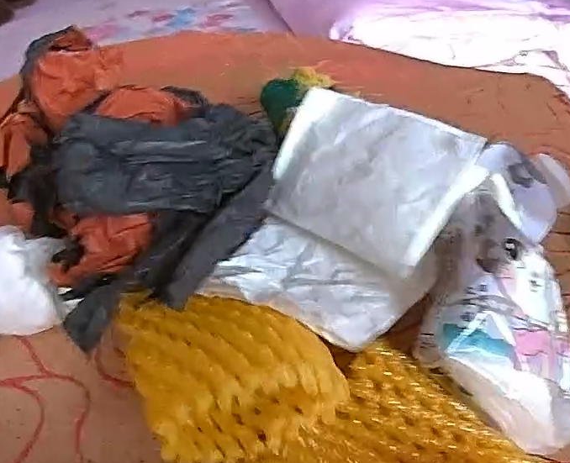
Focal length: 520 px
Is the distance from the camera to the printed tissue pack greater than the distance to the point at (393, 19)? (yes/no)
no
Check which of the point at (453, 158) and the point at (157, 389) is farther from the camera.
point at (453, 158)
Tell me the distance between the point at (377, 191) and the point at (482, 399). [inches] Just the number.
2.5
